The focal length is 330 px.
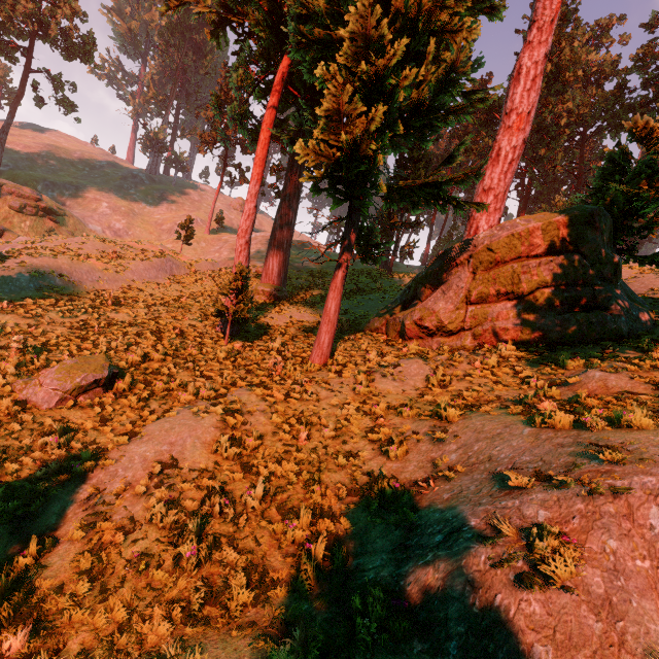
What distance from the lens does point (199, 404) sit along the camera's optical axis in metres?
8.66

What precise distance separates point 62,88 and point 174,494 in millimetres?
63335

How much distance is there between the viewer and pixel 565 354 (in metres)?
10.1

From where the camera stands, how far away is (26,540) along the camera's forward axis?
5.50 meters

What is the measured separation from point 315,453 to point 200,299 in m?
16.4

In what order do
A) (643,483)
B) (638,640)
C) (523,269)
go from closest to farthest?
(638,640), (643,483), (523,269)

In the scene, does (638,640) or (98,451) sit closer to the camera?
(638,640)

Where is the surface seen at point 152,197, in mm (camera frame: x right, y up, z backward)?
(-32022, 23993, -59750)

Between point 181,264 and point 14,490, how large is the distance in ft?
75.7

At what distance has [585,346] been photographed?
11.5m

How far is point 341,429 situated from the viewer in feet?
24.5

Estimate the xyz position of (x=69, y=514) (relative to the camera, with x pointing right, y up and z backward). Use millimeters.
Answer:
(-4626, -3289, -5863)

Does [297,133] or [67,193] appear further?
[67,193]

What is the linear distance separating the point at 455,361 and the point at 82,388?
1076cm

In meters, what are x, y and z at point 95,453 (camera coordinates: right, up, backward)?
(-4.98, -2.64, -7.01)

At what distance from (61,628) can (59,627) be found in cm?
8

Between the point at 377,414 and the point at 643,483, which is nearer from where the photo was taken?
the point at 643,483

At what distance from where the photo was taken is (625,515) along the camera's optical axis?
3.41 metres

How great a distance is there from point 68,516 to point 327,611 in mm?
5004

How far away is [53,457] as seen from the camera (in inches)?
267

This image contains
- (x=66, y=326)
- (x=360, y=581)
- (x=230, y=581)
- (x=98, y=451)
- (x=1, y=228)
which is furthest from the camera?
(x=1, y=228)

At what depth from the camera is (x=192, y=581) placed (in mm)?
4516

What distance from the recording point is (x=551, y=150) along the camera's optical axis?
34.7m
